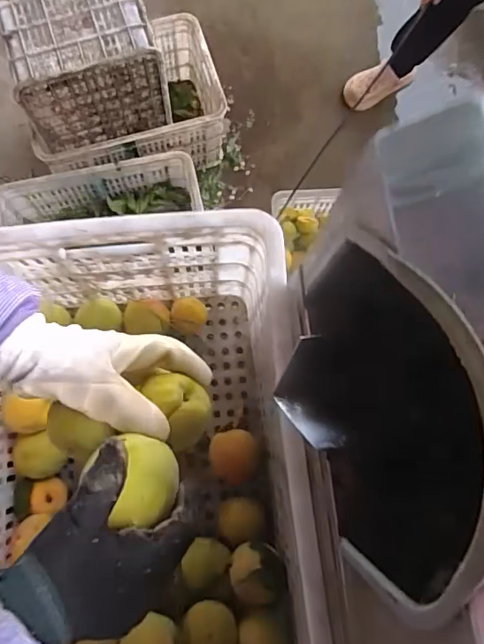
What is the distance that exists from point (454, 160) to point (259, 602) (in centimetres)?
55.3

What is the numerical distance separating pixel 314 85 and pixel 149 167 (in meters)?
0.961

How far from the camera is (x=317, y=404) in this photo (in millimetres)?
394

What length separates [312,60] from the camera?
1.904m

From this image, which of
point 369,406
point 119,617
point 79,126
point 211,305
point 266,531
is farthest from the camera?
point 79,126

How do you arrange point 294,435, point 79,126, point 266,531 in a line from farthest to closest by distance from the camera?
point 79,126, point 266,531, point 294,435

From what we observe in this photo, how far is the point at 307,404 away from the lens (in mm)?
393

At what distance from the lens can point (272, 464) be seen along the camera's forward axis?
0.618m

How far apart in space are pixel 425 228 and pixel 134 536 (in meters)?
0.261

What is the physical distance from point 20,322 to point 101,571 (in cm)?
17.5

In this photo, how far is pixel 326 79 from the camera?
1.920 meters

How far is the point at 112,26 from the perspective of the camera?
1098 mm

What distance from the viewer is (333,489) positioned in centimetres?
38.2

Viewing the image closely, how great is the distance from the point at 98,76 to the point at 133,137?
230mm

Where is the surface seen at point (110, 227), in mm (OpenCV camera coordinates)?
(-131, -97, 476)

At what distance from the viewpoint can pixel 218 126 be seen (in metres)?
1.410

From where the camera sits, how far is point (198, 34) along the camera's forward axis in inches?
56.21

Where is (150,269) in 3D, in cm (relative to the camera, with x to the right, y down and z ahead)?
(-11.4, -6.9, 60.3)

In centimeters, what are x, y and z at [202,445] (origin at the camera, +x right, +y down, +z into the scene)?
(-5.8, 16.5, 70.2)

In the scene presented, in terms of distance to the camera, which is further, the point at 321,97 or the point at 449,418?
the point at 321,97

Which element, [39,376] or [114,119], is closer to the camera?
[39,376]

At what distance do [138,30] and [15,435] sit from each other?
943 millimetres

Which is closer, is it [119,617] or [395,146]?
[395,146]
